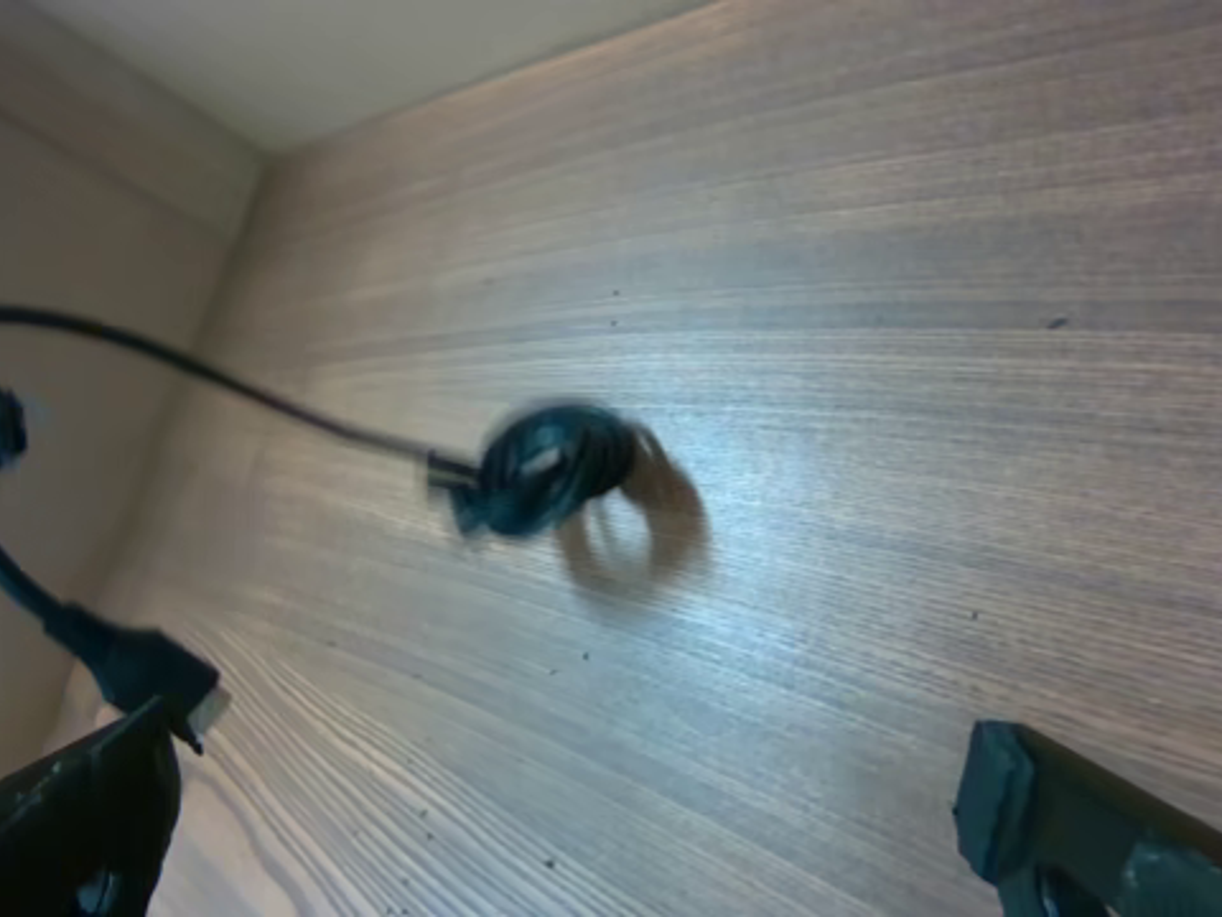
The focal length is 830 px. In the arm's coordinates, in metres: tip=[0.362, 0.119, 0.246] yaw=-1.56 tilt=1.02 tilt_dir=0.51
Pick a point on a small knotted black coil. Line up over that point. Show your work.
Small knotted black coil: at (551, 472)
Spot straight below the gripper: (1052, 802)
Offset right in the picture ~ -0.187 m
Offset up in the picture ~ 0.154 m
Picture right, in the arm's axes = (cos(yaw), sin(yaw)) = (cos(-1.56), sin(-1.56)) = (0.011, -1.000)
Picture up, in the arm's axes = (-sin(yaw), cos(yaw)) = (1.000, 0.011)
Move = offset right * picture right + offset up * picture up = -0.187 * (0.011, -1.000) + 0.154 * (1.000, 0.011) = (0.152, 0.189) m
New position = tip + move = (0.362, 0.119) + (0.152, 0.189) = (0.514, 0.308) m
Distance to move = sqrt(0.152**2 + 0.189**2) = 0.243 m
Lined up already (within 0.02 m)? 0.243 >= 0.02, so no
